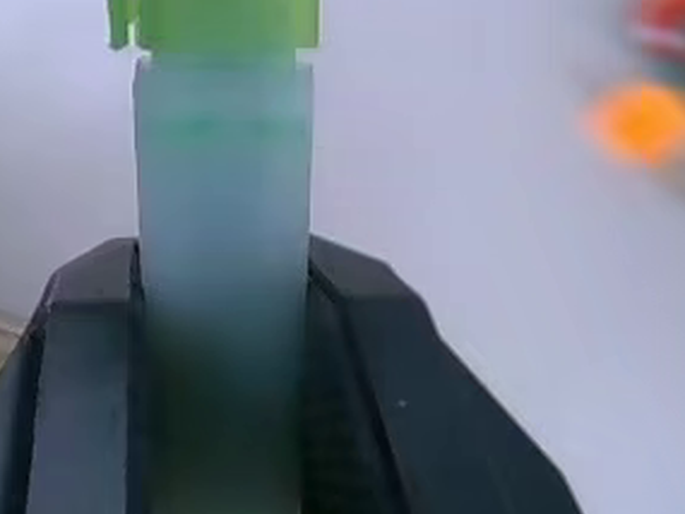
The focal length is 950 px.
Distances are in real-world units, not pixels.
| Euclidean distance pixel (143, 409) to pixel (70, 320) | 1.2 centimetres. |
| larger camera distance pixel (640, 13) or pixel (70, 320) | Pixel (640, 13). |
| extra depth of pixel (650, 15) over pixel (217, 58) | 56.0 centimetres. |
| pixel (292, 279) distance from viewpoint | 8.4 centimetres. |
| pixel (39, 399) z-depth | 6.6 centimetres. |
